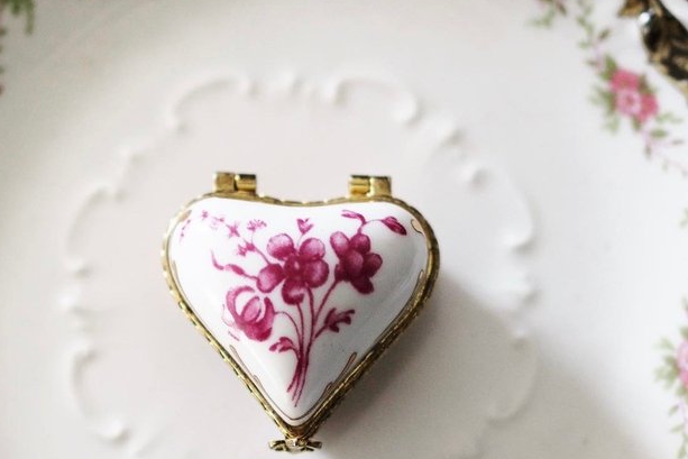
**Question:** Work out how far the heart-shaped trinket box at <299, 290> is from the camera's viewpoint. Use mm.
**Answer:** The depth is 250 mm.

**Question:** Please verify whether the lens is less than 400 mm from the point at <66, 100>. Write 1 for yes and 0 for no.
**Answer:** 1

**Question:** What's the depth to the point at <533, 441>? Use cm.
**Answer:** Somewhere near 27.0 cm.

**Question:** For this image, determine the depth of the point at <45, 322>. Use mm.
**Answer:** I'd say 277 mm.

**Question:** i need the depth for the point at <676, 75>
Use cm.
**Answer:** The point at <676, 75> sits about 27.3 cm away.

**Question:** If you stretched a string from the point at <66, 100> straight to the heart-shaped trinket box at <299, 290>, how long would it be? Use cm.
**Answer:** It comes to 7.0 cm.

